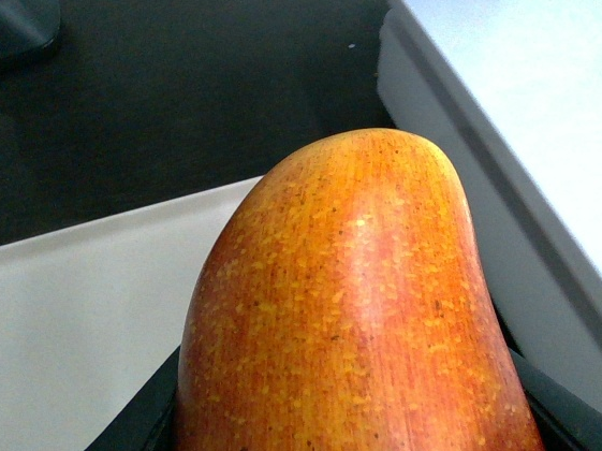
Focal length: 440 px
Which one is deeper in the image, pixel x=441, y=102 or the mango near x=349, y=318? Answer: pixel x=441, y=102
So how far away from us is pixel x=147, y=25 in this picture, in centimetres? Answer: It's 39.0 cm away.
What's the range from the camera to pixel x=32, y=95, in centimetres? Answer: I'd say 34.8 cm.
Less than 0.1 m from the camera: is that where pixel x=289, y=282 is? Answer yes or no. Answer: yes
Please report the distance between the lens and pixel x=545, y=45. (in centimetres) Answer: 20.2 cm, roughly.
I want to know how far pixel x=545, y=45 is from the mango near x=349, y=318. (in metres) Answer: 0.201 m
